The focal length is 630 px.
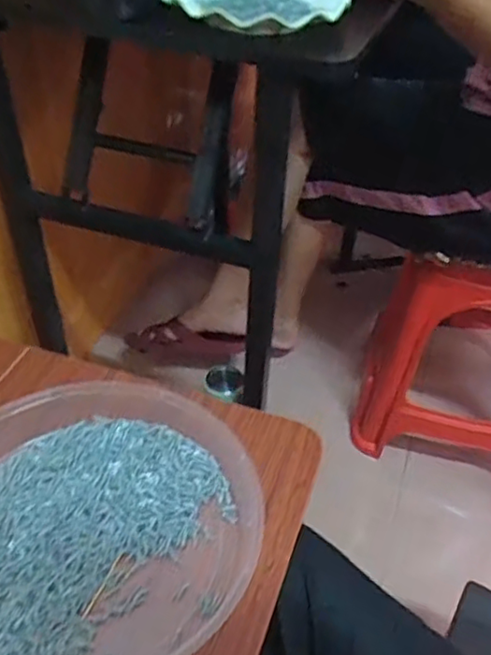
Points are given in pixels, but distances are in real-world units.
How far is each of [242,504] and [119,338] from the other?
0.928 meters

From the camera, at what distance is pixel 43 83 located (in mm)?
767

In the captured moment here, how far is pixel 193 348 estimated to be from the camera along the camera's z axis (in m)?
1.265

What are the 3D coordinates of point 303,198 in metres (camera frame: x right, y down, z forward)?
(0.098, -0.216, 1.066)

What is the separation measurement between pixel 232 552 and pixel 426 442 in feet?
2.658

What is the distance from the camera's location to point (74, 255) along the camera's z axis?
4.072 ft

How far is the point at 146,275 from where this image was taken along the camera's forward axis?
1.254m

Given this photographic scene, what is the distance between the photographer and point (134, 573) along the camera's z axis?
1.374 feet

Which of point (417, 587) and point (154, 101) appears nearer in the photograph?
point (154, 101)

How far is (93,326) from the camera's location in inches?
52.05

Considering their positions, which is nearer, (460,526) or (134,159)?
(134,159)

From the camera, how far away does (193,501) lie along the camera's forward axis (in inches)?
18.06

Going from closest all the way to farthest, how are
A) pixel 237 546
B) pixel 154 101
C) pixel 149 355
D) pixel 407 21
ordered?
pixel 237 546
pixel 154 101
pixel 407 21
pixel 149 355

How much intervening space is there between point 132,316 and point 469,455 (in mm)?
722

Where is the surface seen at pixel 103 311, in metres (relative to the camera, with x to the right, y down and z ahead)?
(-0.293, -0.033, 1.309)

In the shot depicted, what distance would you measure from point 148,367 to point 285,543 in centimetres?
95.1

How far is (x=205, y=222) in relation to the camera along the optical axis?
781 mm

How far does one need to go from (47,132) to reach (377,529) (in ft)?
2.766

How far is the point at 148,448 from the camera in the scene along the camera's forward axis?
49.0 centimetres

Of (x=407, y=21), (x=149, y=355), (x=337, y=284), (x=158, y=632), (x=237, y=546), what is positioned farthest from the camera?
(x=337, y=284)

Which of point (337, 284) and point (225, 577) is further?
point (337, 284)

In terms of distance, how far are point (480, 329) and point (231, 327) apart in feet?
1.794

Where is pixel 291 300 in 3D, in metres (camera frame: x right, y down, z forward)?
(0.095, -0.054, 1.292)
